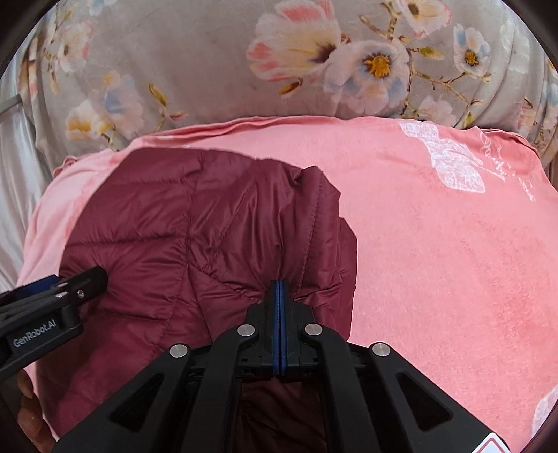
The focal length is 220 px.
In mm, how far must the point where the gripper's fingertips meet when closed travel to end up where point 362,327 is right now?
73

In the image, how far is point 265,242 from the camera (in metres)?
0.119

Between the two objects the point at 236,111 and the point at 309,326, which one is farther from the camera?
the point at 236,111

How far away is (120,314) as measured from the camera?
101mm

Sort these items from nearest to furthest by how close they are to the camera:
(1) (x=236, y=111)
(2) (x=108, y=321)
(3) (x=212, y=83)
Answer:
(2) (x=108, y=321) → (3) (x=212, y=83) → (1) (x=236, y=111)

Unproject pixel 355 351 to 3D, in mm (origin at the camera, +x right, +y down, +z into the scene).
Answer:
(28, 44, 70)

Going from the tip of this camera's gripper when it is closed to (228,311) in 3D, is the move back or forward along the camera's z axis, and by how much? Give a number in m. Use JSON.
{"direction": "back", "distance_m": 0.022}

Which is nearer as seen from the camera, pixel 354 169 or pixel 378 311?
pixel 378 311

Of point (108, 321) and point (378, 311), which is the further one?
point (378, 311)

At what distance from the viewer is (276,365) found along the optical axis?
63 millimetres

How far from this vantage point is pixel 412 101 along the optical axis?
0.386m

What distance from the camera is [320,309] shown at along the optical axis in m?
0.102

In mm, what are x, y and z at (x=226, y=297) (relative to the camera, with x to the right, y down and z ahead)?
(-29, 34, 111)

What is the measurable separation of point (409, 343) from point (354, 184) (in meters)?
0.206

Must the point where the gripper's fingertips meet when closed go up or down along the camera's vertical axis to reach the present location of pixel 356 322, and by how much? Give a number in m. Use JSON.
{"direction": "down", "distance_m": 0.032}

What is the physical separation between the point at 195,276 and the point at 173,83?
43.7 centimetres

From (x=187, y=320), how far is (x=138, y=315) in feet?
0.107

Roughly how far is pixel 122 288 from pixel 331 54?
0.457 meters

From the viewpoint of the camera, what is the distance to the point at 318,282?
0.348 feet

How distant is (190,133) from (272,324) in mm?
488

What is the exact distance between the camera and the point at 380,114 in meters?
0.423

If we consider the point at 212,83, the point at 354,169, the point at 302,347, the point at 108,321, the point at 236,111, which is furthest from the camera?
the point at 236,111

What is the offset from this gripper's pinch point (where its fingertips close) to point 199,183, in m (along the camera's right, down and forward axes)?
(-0.061, -0.074, 0.021)

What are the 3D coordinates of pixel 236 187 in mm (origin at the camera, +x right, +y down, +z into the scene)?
(-29, -31, 139)

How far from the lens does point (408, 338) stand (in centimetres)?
12.7

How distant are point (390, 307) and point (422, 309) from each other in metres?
0.030

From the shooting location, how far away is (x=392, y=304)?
0.154 metres
